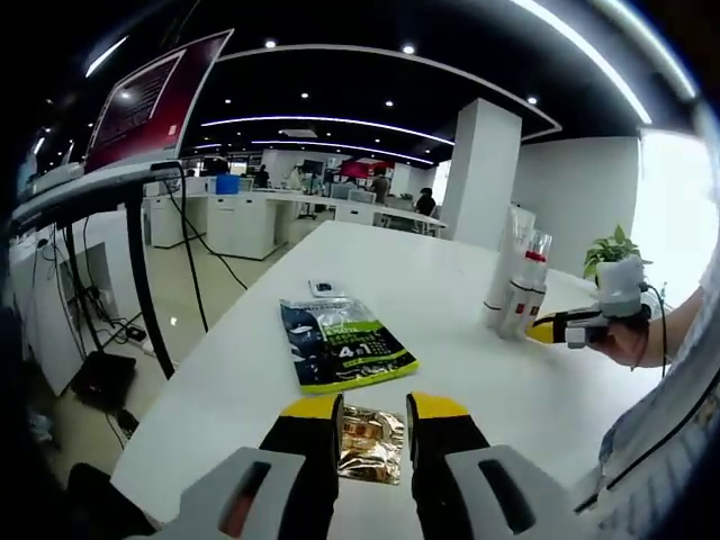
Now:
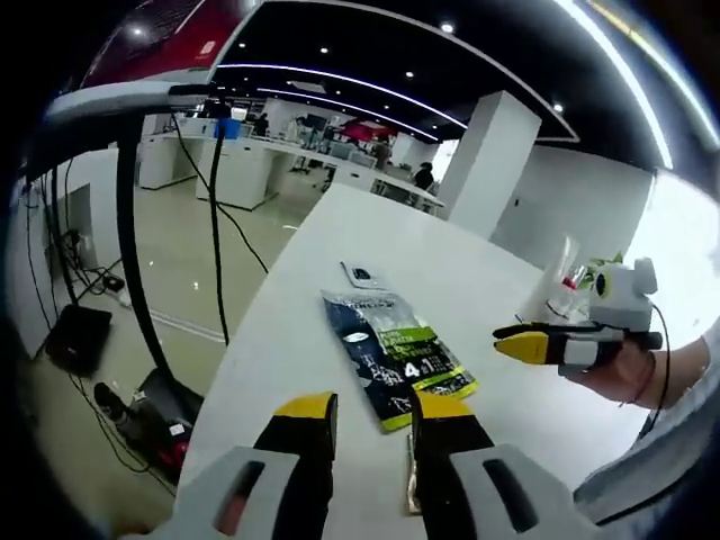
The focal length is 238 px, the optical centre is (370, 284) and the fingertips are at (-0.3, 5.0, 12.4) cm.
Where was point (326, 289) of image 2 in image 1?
[286, 299]
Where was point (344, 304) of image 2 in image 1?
[299, 308]
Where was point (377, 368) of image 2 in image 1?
[315, 351]
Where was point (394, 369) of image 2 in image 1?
[331, 352]
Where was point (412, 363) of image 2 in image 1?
[348, 347]
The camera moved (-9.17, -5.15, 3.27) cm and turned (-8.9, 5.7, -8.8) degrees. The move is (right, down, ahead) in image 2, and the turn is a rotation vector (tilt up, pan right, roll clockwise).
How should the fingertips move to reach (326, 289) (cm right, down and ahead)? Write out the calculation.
In image 1: (286, 299)
Lens distortion: small
With the camera's turn undone = (286, 299) rotated by (8.9, -5.7, 8.8) degrees = (259, 246)
Shift in x = 259 − 326 = -67 px
Pixels from centre = 259 − 370 = -111 px
Depth = (focal length × move right − pixels from centre × move ahead) / shift = (238 × (-9.17) − (-111) × 3.27) / (-67) = (-2182.46 − (-362.97)) / (-67) = -1819.49 / (-67) = 27.2 cm
Right of the camera = (x − centre x) × depth / focal length = (326 − 370) × 27.2 / 238 = -5.0 cm
Down from the camera = (y − centre y) × depth / focal length = (289 − 284) × 27.2 / 238 = 0.6 cm
From the fingertips = (right, down, depth) − fingertips = (-5.0, 0.6, 27.2) − (-0.3, 5.0, 12.4) = (-4.7, -4.4, 14.8) cm
If I closed now, would that point be between the fingertips? no
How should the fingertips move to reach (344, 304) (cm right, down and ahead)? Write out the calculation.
In image 1: (299, 308)
Lens distortion: small
With the camera's turn undone = (299, 308) rotated by (8.9, -5.7, 8.8) degrees = (272, 258)
Shift in x = 272 − 344 = -72 px
Pixels from centre = 272 − 370 = -98 px
Depth = (focal length × move right − pixels from centre × move ahead) / shift = (238 × (-9.17) − (-98) × 3.27) / (-72) = (-2182.46 − (-320.46)) / (-72) = -1862 / (-72) = 25.9 cm
Right of the camera = (x − centre x) × depth / focal length = (344 − 370) × 25.9 / 238 = -2.8 cm
Down from the camera = (y − centre y) × depth / focal length = (304 − 284) × 25.9 / 238 = 2.2 cm
From the fingertips = (right, down, depth) − fingertips = (-2.8, 2.2, 25.9) − (-0.3, 5.0, 12.4) = (-2.5, -2.8, 13.5) cm
If I closed now, would that point be between the fingertips? no
